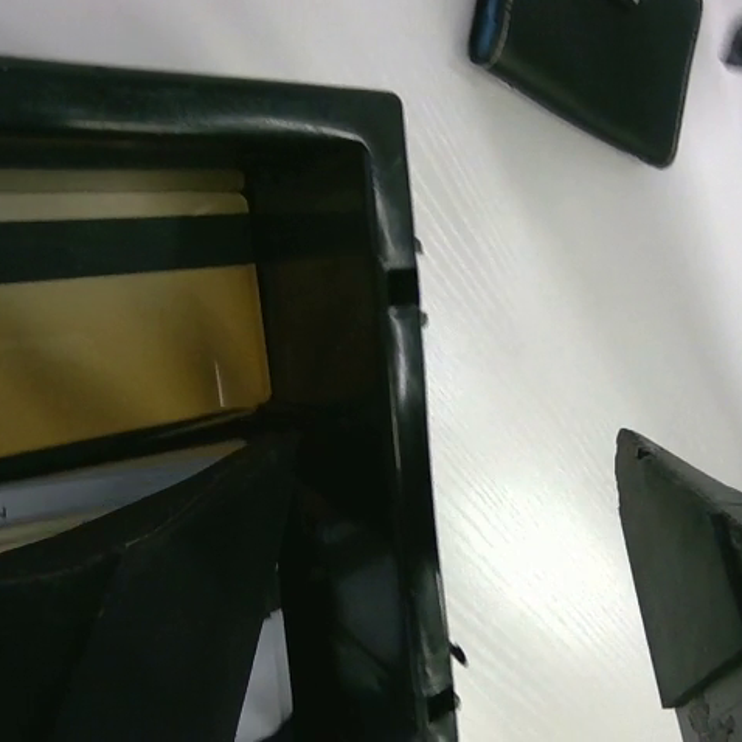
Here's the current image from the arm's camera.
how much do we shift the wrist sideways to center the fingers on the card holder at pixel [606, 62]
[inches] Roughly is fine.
2 in to the right to line up with the card holder at pixel [606, 62].

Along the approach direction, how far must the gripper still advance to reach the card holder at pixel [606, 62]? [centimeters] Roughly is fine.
Still 15 cm.

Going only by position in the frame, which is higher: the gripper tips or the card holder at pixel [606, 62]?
The card holder at pixel [606, 62] is higher in the frame.

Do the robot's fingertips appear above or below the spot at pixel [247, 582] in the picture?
In the picture, the robot's fingertips are above the spot at pixel [247, 582].

